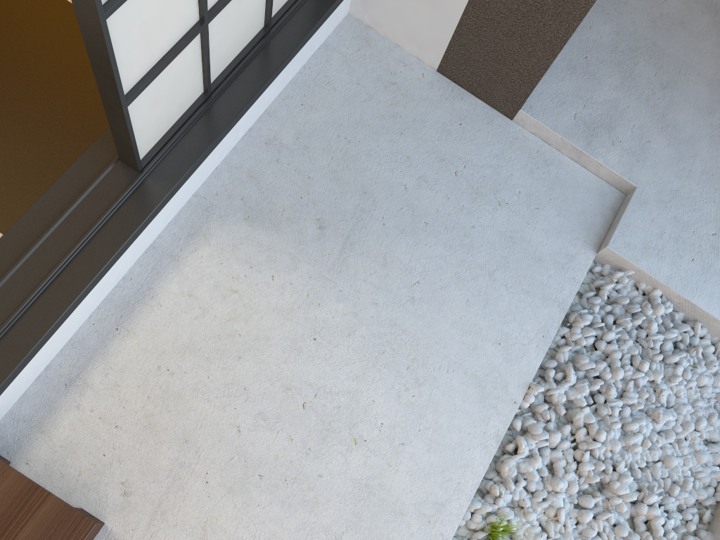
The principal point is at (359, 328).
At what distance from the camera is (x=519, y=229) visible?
6.60 feet

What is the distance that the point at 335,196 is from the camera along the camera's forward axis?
6.27 feet

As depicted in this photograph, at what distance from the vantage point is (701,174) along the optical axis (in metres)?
2.15

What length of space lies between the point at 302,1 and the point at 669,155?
134 cm

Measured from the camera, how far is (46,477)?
1.53 m

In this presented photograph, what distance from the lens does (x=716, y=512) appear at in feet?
6.23

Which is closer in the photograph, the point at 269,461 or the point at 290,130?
the point at 269,461

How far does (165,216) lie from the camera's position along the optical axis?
5.69ft

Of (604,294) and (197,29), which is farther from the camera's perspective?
(604,294)

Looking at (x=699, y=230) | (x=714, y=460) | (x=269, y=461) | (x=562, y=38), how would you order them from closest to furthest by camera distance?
1. (x=269, y=461)
2. (x=562, y=38)
3. (x=714, y=460)
4. (x=699, y=230)

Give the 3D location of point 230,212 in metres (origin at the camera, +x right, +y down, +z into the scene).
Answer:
(-0.38, -0.34, 1.83)

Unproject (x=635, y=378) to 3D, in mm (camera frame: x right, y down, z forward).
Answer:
(857, 155, 1932)

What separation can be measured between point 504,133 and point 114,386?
1476 mm

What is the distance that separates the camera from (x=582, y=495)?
1821mm

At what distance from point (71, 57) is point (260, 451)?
1.21 m

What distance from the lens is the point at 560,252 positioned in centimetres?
202

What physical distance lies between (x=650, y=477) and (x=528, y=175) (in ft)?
3.38

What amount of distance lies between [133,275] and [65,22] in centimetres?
75

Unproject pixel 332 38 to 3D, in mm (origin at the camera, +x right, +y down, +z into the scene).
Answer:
(-91, -976, 2086)

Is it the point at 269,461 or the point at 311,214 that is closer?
the point at 269,461

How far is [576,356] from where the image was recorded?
193cm

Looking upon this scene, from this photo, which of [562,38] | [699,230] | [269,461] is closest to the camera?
[269,461]

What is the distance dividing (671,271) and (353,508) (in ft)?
4.17
